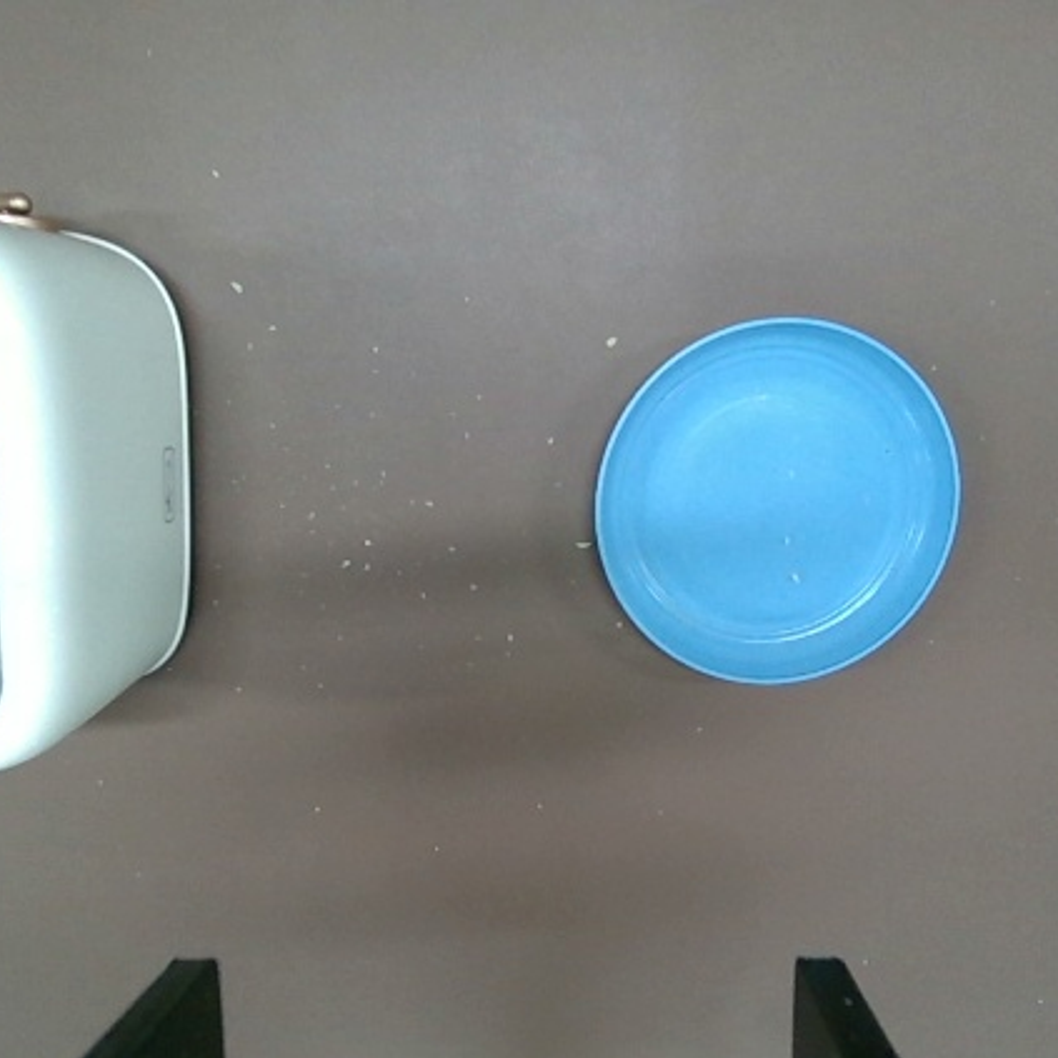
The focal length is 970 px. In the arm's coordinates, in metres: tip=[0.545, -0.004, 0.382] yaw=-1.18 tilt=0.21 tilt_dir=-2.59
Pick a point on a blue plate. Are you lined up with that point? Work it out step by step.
Blue plate: at (776, 501)
Where the gripper would land: (528, 518)
Gap right in the image ~ 0.138 m
Gap up in the image ~ 0.006 m
Image right, in the arm's axes = (cos(yaw), sin(yaw)) = (cos(-1.18), sin(-1.18)) = (0.381, -0.925)
Image up, in the arm's axes = (-sin(yaw), cos(yaw)) = (0.925, 0.381)
Move = gap right * image right + gap up * image up = 0.138 * (0.381, -0.925) + 0.006 * (0.925, 0.381) = (0.058, -0.125) m
New position = tip + move = (0.545, -0.004) + (0.058, -0.125) = (0.603, -0.129) m
Distance to move = sqrt(0.058**2 + (-0.125)**2) = 0.138 m
Lined up (within 0.02 m)? 0.138 >= 0.02, so no
